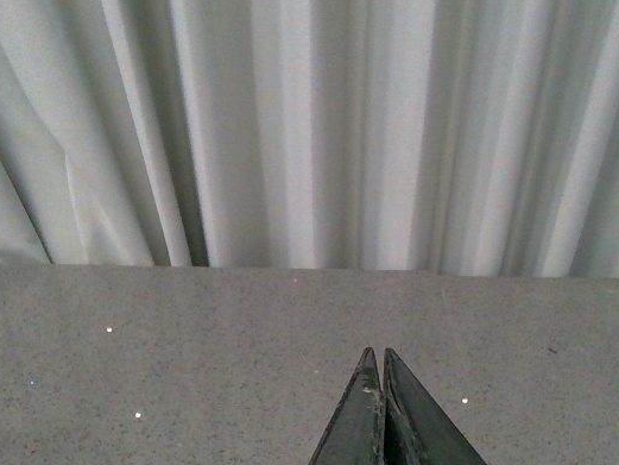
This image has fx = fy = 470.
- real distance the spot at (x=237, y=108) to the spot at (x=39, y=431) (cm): 41
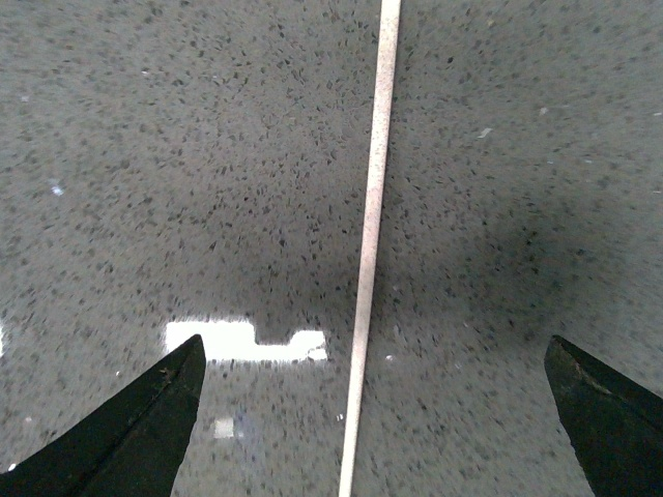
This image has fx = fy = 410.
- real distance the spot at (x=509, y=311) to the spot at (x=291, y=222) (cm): 10
